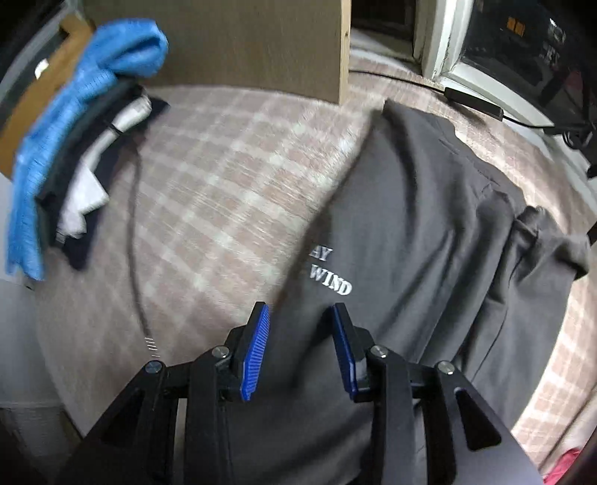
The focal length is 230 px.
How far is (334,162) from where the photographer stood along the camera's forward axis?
0.167 meters

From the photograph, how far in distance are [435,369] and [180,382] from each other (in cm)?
8.8

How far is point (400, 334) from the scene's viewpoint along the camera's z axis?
12.1cm

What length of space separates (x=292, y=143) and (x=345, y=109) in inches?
2.42

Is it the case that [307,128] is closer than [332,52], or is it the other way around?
[332,52]

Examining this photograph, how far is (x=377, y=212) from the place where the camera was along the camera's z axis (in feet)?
0.465

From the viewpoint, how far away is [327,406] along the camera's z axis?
0.389 ft

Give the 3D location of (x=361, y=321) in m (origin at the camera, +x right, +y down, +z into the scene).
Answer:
(0.037, 0.043, 0.125)

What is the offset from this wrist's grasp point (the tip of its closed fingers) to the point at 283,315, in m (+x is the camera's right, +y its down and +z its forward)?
(-0.010, 0.004, 0.002)

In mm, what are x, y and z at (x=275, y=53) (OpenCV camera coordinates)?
(-20, -177, 153)

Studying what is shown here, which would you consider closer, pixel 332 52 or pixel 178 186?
pixel 332 52

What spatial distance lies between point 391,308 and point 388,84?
0.701 ft

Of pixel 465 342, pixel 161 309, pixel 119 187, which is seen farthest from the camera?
pixel 119 187

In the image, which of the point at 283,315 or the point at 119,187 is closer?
the point at 283,315

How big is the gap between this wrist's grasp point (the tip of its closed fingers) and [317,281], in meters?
0.020

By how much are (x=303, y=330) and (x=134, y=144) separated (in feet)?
1.035

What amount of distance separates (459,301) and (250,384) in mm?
132

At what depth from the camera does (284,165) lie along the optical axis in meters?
0.175

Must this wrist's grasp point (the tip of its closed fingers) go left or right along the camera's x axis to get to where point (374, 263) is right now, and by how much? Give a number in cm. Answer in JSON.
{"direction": "right", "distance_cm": 4.6}

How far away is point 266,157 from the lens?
0.180 metres

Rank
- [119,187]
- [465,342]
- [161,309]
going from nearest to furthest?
[465,342], [161,309], [119,187]

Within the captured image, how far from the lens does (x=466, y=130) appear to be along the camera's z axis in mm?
153

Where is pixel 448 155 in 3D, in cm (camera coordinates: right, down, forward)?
(12.2, -7.4, 14.5)

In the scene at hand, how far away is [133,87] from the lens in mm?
160

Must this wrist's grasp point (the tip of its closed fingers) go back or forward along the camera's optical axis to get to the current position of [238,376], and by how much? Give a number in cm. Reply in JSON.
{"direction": "back", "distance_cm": 6.3}

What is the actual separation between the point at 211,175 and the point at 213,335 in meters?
0.134

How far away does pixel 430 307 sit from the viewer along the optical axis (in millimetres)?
123
